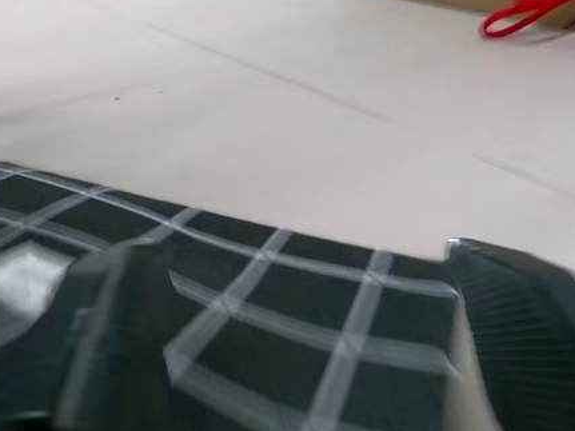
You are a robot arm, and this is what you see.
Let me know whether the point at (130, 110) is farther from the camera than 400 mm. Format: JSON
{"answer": false}
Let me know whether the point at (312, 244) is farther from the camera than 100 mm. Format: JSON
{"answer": true}
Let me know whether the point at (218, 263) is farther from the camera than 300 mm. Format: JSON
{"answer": false}
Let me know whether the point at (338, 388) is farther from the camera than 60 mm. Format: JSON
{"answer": true}
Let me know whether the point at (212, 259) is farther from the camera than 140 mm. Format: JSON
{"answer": true}
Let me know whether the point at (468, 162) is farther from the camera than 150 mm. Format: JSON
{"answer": true}
